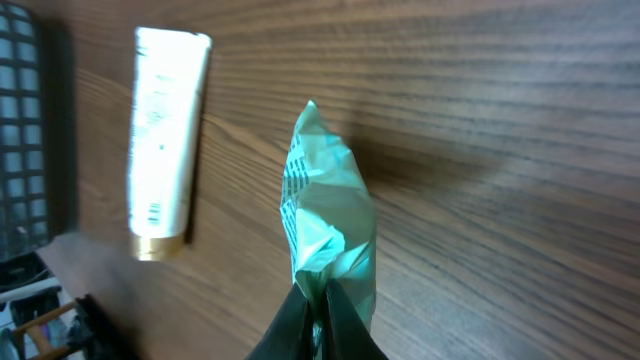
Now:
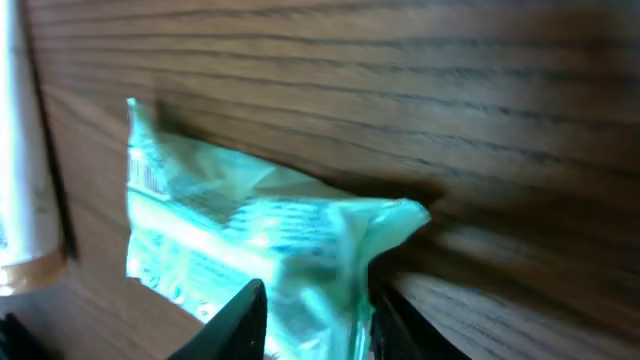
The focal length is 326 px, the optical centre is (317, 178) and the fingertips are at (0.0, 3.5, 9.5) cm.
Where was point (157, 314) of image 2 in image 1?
[259, 287]
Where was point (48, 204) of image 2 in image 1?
[187, 198]
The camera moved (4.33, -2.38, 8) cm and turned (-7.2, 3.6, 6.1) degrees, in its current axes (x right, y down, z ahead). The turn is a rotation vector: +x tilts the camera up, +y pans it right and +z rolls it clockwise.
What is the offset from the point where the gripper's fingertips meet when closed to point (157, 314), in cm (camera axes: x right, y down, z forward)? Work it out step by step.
Match in image 1: (259, 287)
Lens distortion: small
Without the rotation = (259, 287) rotated by (7.2, -3.6, -6.1) degrees = (250, 251)
Disparity in x = 250 - 157 = 93 px
Pixels from centre = 250 - 317 = -67 px
Depth = (focal length * move right - pixels from centre * move ahead) / disparity = (326 * 4.33 - (-67) * 8) / 93 = (1411.58 - (-536)) / 93 = 1947.58 / 93 = 20.9 cm
Right of the camera: about -10.4 cm
Down from the camera: about 8.9 cm
Offset = (right, down, depth) - fingertips = (-10.4, 8.9, 20.9) - (0.0, 3.5, 9.5) = (-10.4, 5.4, 11.4) cm
Would closing now pinch that exact spot? no
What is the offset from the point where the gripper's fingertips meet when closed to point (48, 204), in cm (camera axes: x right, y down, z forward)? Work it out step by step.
Match in image 1: (187, 198)
Lens distortion: small
Without the rotation = (187, 198) rotated by (7.2, -3.6, -6.1) degrees = (164, 172)
Disparity in x = 164 - 48 = 116 px
Pixels from centre = 164 - 317 = -153 px
Depth = (focal length * move right - pixels from centre * move ahead) / disparity = (326 * 4.33 - (-153) * 8) / 116 = (1411.58 - (-1224)) / 116 = 2635.58 / 116 = 22.7 cm
Right of the camera: about -19.0 cm
Down from the camera: about 1.8 cm
Offset = (right, down, depth) - fingertips = (-19.0, 1.8, 22.7) - (0.0, 3.5, 9.5) = (-19.0, -1.7, 13.2) cm
Would closing now pinch that exact spot? no
